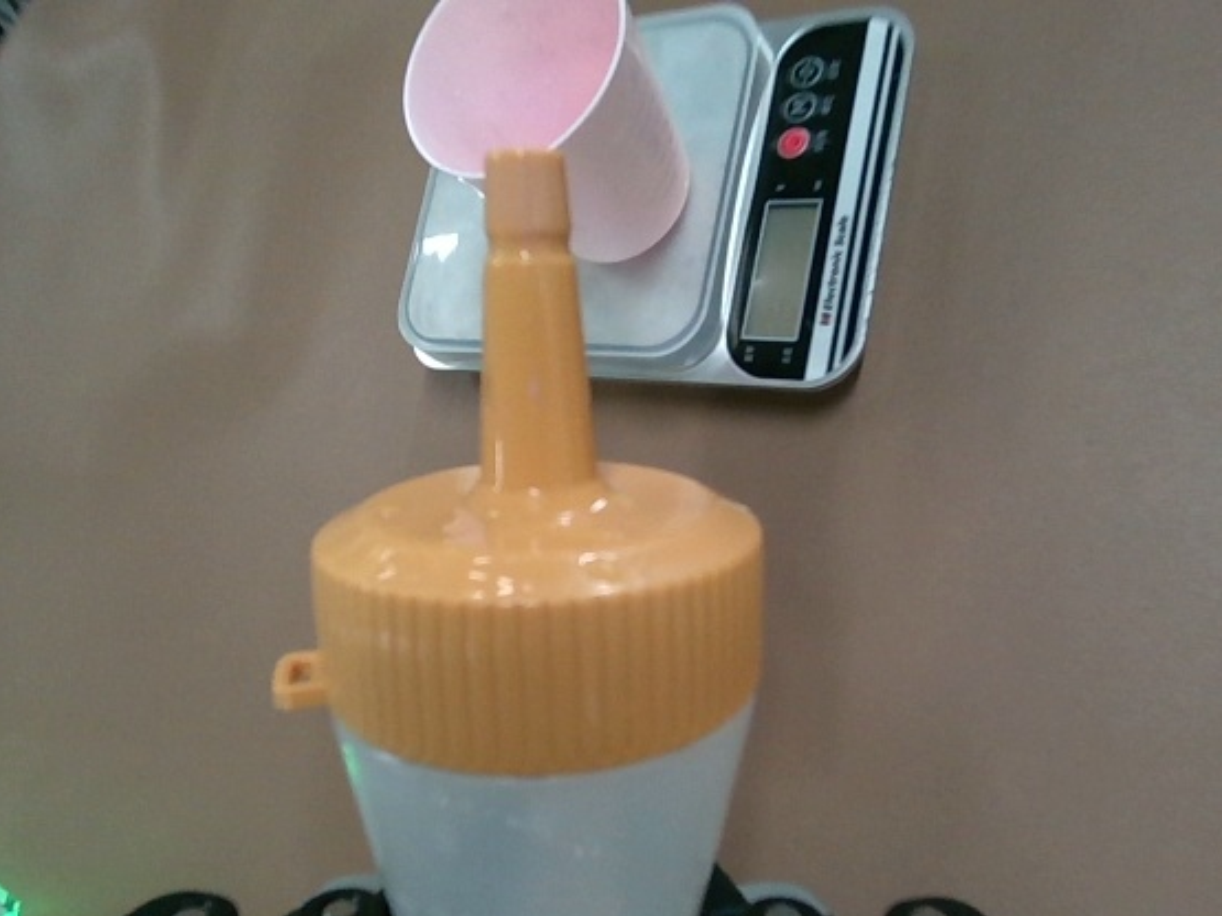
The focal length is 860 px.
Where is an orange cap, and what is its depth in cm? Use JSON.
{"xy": [536, 611], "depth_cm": 7.6}
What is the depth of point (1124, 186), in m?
0.287
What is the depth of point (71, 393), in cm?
53.0
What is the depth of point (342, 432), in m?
0.423
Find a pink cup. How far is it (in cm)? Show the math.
Pixel: (503, 71)
Edges: (410, 131), (674, 131)
Apparent size = 674 - 410 = 264 px
Actual size ≈ 8.5 cm
Distance from the camera = focal length * actual size / apparent size = 860 * 8.5 / 264 = 27.7 cm
